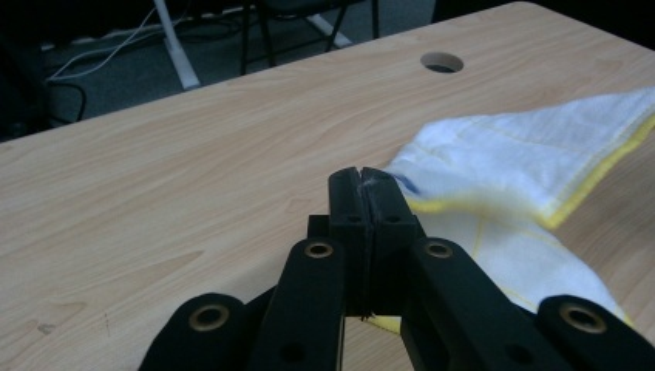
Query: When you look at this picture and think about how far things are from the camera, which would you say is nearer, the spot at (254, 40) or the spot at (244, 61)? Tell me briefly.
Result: The spot at (244, 61), I think.
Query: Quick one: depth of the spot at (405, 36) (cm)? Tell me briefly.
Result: Its depth is about 43 centimetres.
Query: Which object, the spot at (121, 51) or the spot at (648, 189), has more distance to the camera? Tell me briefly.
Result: That's the spot at (121, 51).
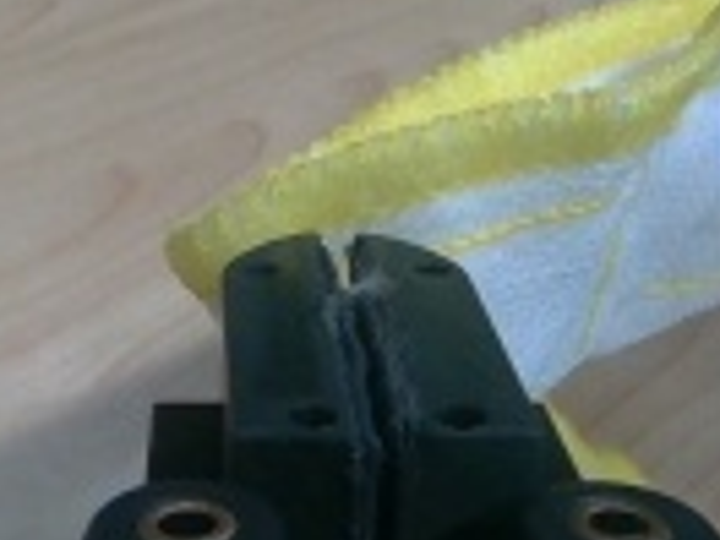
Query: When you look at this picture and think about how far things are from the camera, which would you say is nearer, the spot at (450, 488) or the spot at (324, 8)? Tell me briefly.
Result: The spot at (450, 488), I think.
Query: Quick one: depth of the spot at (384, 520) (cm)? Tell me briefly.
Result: Its depth is about 8 centimetres.
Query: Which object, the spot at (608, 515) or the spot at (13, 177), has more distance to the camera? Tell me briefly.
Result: That's the spot at (13, 177).
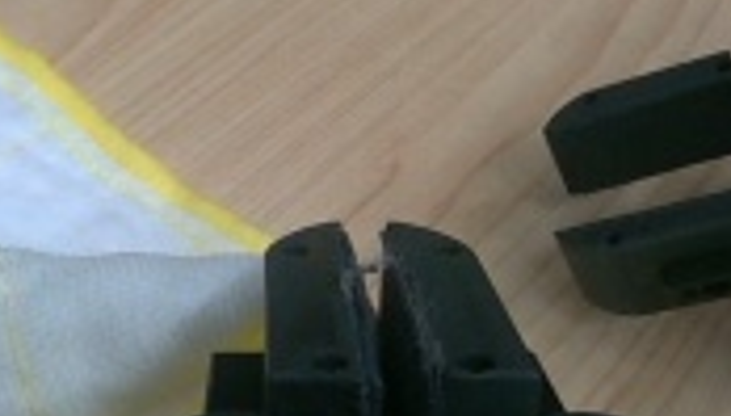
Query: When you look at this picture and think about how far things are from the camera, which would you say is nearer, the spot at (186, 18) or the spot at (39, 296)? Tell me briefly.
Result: The spot at (39, 296), I think.
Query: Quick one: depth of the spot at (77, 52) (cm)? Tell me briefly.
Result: Its depth is about 23 centimetres.
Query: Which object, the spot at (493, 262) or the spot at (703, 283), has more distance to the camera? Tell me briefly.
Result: That's the spot at (493, 262).
